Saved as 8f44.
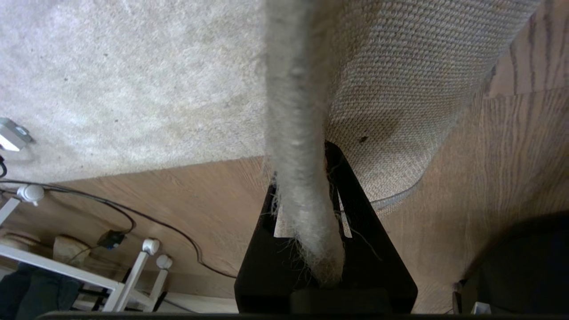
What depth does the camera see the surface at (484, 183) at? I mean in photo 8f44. Its depth is about 45 cm.
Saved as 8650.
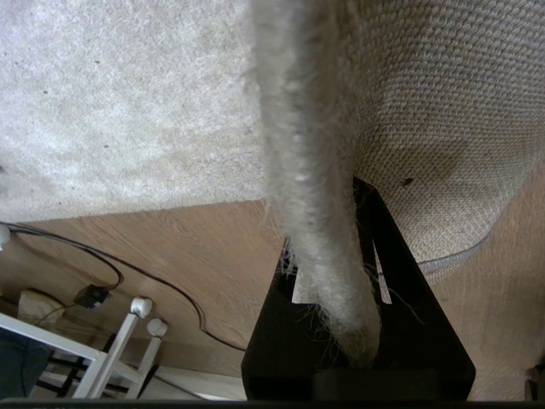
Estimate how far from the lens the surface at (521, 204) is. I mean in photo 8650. Maybe 39 cm.
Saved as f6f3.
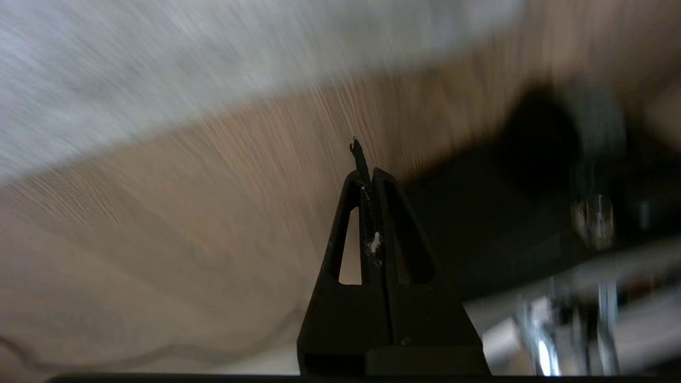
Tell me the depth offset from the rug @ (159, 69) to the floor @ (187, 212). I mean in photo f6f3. Estimated 18 cm.
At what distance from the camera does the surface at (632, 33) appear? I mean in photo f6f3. Estimated at 49 cm.
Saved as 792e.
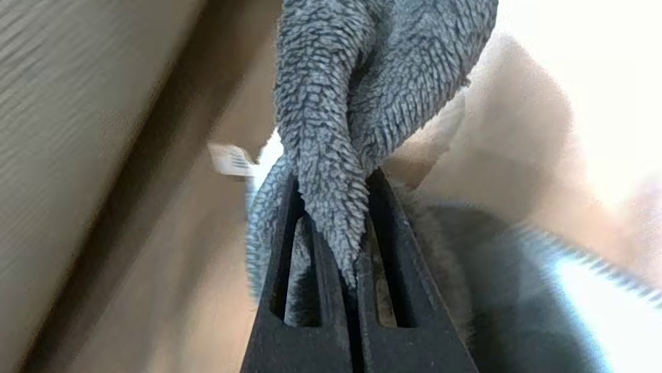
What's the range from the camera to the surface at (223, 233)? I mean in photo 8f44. The depth is 82 cm.
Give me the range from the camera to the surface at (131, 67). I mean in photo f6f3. That's 31 cm.
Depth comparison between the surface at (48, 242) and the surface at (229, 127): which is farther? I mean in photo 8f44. The surface at (48, 242) is deeper.
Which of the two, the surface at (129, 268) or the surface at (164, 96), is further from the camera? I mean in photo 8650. The surface at (129, 268) is more distant.
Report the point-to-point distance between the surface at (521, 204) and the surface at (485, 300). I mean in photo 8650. It comes to 25 cm.
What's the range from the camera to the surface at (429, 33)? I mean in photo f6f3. Maybe 38 cm.
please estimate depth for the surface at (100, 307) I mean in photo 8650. About 121 cm from the camera.
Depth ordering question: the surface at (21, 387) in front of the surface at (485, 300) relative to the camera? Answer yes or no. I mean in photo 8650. no
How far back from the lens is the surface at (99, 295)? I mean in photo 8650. Somewhere near 103 cm.
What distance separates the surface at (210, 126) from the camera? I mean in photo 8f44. I'd estimate 44 cm.
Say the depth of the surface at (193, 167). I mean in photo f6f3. About 43 cm from the camera.
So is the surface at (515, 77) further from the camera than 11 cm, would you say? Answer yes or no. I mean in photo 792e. yes
